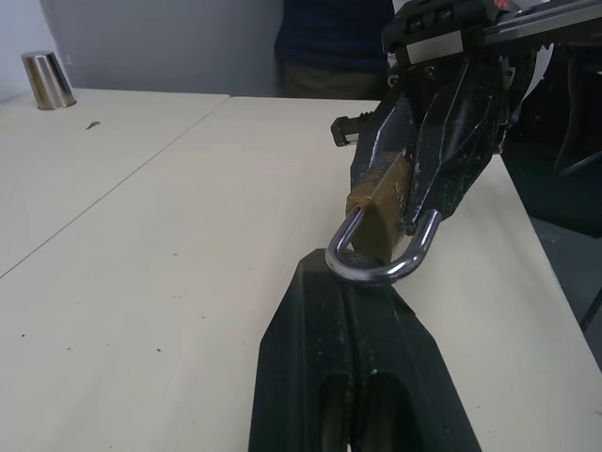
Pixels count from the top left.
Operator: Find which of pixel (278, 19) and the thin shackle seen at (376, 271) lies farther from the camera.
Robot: pixel (278, 19)
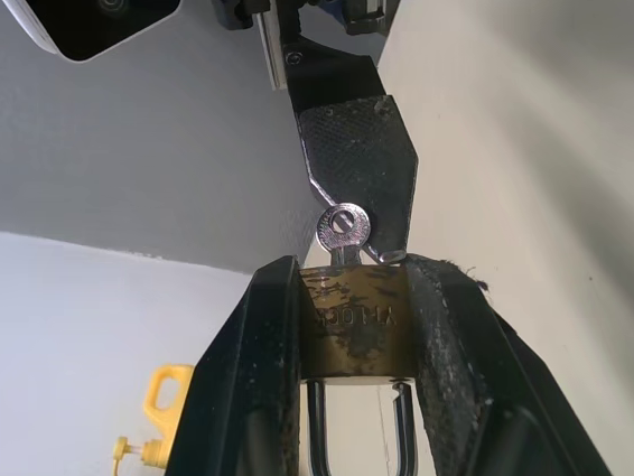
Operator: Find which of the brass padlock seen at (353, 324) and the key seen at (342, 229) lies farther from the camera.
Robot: the key
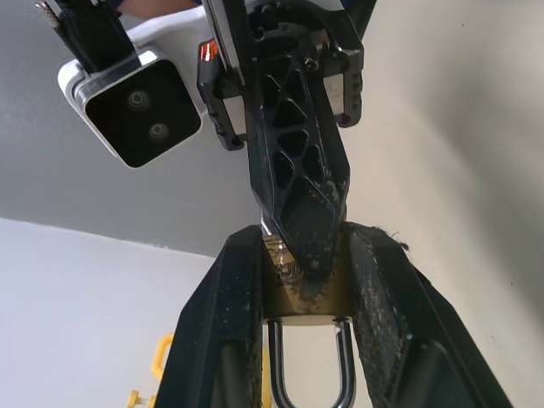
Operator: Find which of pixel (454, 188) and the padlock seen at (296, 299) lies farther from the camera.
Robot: pixel (454, 188)
